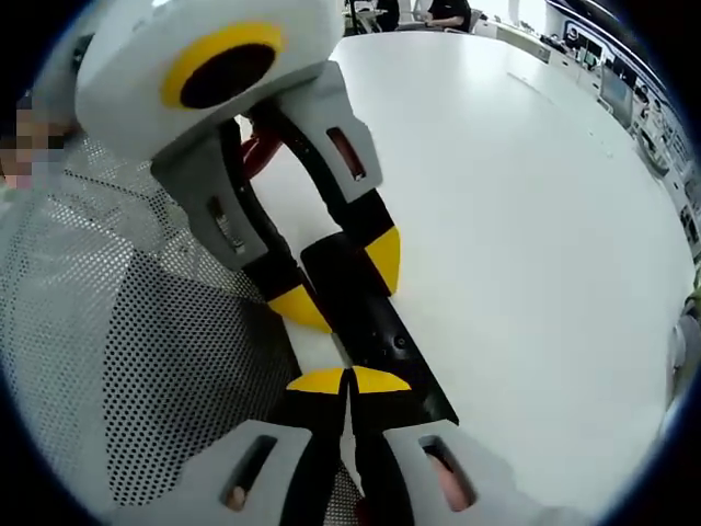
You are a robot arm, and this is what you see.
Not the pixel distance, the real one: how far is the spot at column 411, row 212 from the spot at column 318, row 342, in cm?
12.4 cm
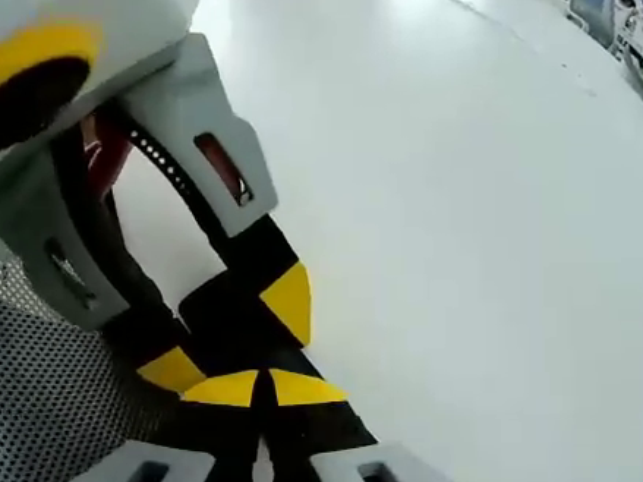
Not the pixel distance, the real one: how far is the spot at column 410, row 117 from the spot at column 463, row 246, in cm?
11.6 cm
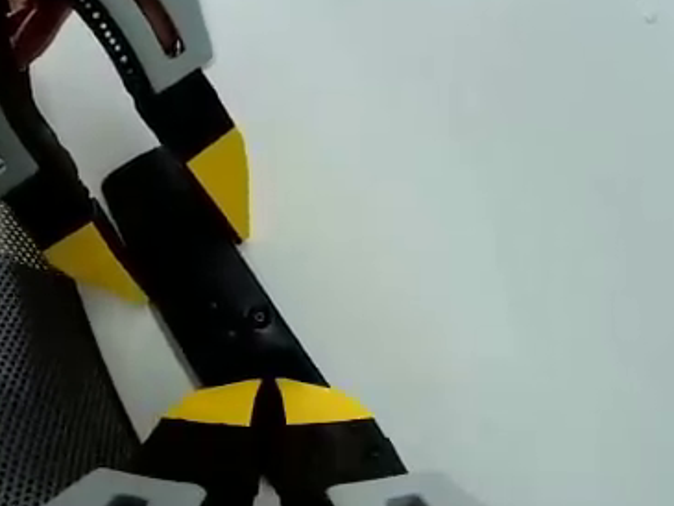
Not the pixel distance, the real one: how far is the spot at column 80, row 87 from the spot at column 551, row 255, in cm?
28.2 cm
